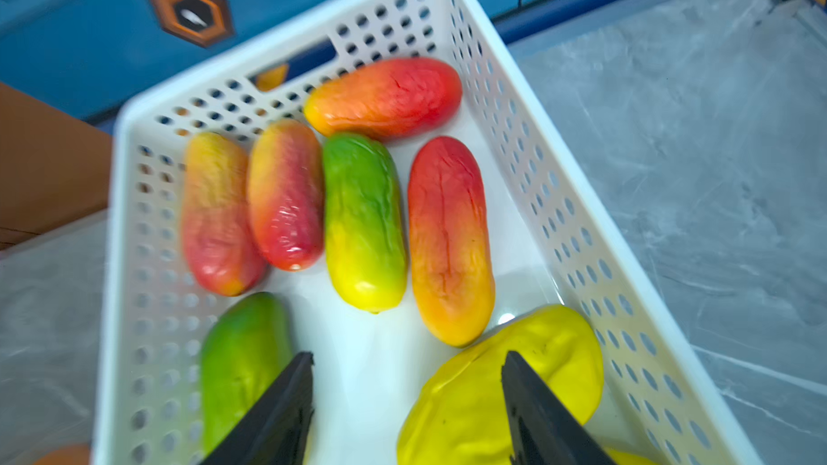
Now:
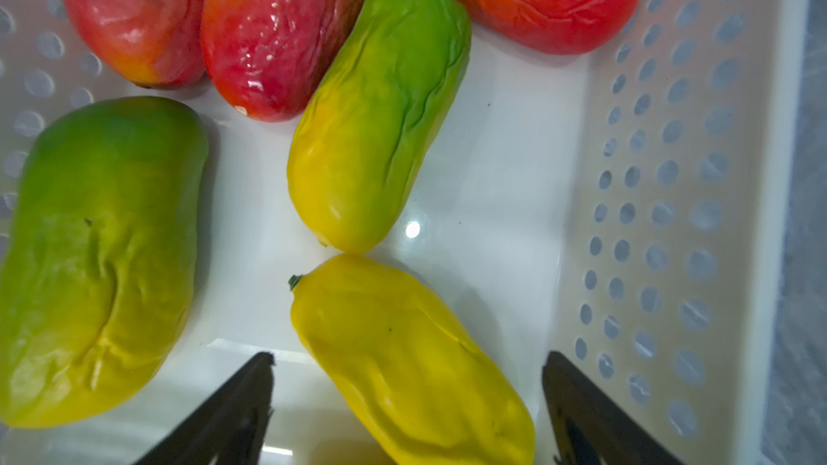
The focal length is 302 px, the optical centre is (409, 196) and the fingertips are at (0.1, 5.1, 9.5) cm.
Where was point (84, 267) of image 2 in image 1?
[242, 407]
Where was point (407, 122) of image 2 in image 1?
[383, 214]
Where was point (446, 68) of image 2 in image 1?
[386, 176]
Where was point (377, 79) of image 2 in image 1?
[356, 204]
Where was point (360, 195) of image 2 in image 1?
[381, 266]
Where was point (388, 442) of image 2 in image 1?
out of view
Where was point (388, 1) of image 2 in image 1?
[339, 164]
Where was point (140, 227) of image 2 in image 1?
[263, 370]
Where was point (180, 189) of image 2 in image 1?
[276, 339]
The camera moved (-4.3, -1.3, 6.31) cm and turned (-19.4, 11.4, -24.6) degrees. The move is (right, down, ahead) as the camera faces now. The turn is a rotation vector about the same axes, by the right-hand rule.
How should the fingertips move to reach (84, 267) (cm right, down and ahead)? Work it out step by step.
Match in image 1: (242, 407)
Lens distortion: small, but non-square pixels can throw off triangulation
Depth by eye ≈ 10.6 cm
Right of the camera ≈ -11.4 cm
Down from the camera ≈ 2.3 cm
From the fingertips = (right, down, depth) - fingertips = (-11.4, 2.3, 10.6) - (0.1, 5.1, 9.5) = (-11.5, -2.8, 1.1) cm
Is that point where the fingertips would close? no
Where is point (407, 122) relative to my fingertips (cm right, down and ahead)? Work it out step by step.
Match in image 1: (383, 214)
Lens distortion: small
With the camera's turn undone = (383, 214) rotated by (19.4, -11.4, 24.6) degrees = (337, 83)
Disparity in x = 337 - 407 = -70 px
Pixels from centre = 337 - 409 = -72 px
Depth = (focal length × move right - pixels from centre × move ahead) / disparity = (302 × (-4.3) - (-72) × 6.31) / (-70) = (-1298.6 - (-454.32)) / (-70) = -844.28 / (-70) = 12.1 cm
Right of the camera ≈ -0.1 cm
Down from the camera ≈ -2.8 cm
From the fingertips = (right, down, depth) - fingertips = (-0.1, -2.8, 12.1) - (0.1, 5.1, 9.5) = (-0.2, -7.9, 2.6) cm
Is that point where the fingertips would close? no
